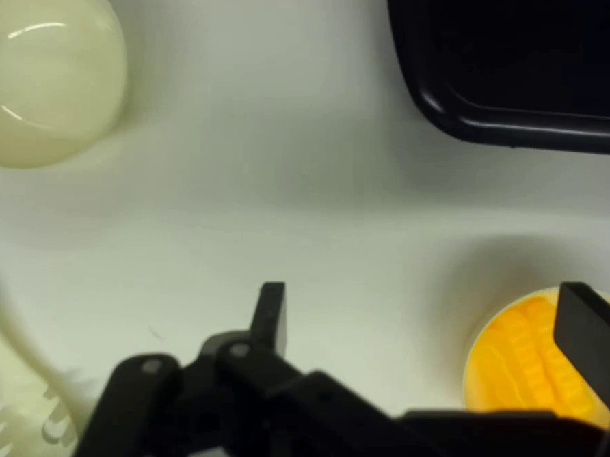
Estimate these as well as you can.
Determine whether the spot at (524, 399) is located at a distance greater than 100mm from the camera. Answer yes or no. Yes
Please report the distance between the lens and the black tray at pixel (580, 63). Around 219mm
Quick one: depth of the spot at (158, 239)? Around 235mm
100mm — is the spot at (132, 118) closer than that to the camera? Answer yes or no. No
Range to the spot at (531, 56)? Around 220mm
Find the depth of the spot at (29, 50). Around 216mm
